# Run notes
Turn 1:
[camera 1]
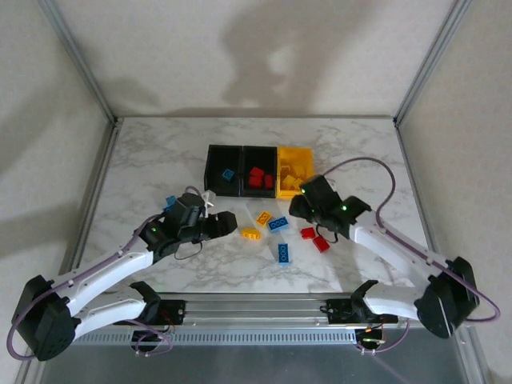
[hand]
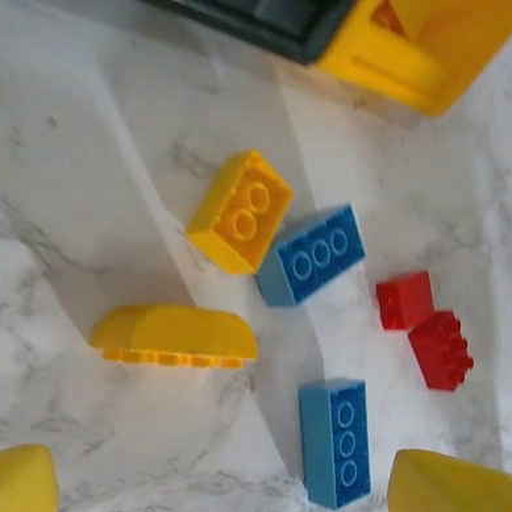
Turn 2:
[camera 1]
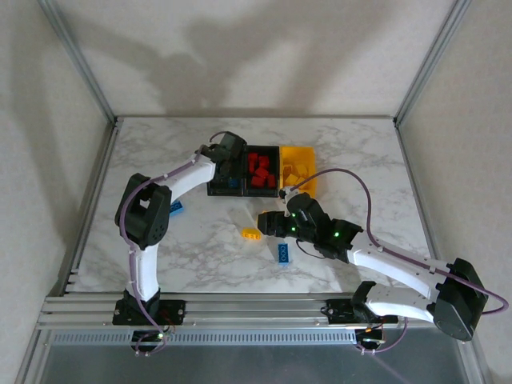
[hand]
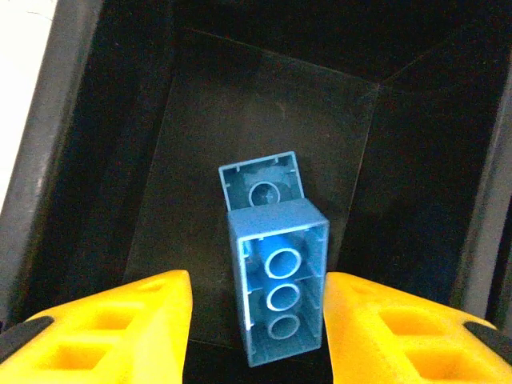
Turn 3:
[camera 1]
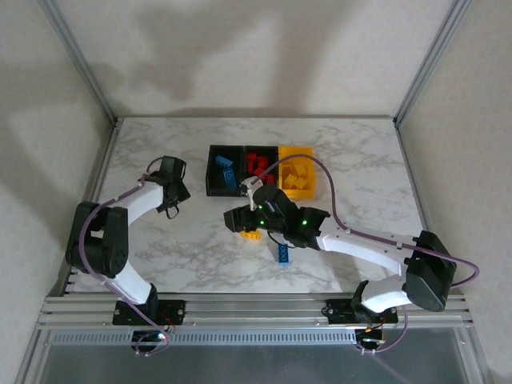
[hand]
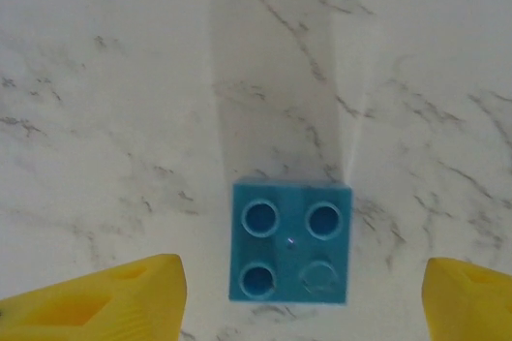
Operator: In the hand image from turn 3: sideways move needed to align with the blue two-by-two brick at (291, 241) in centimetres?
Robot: left 0.3 centimetres
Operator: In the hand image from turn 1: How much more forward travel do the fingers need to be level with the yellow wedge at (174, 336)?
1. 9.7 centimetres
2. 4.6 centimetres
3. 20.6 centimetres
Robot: 1
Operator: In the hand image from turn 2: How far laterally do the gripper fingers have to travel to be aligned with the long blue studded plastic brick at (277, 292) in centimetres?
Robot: right 0.8 centimetres
